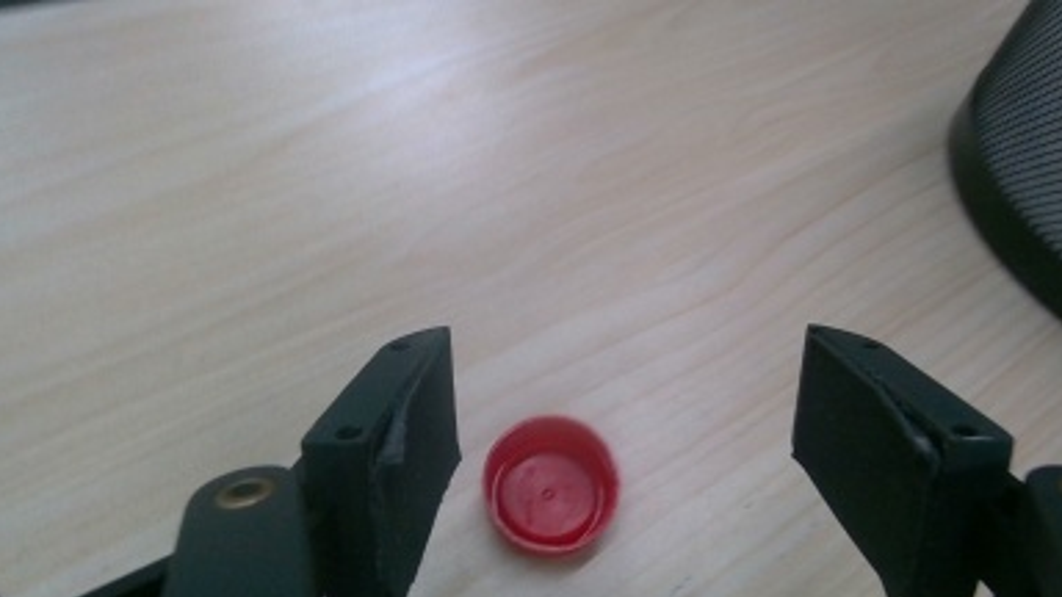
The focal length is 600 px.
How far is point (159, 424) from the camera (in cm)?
14.8
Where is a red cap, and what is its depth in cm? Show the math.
Pixel: (551, 476)
Endpoints: (551, 418), (551, 554)
Size in the image = 554 - 418 = 136 px
Real size ≈ 3.1 cm
Distance from the camera = focal length * real size / size in the image = 600 * 3.1 / 136 = 13.7 cm
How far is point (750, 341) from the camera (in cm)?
18.3
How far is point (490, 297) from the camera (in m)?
0.180
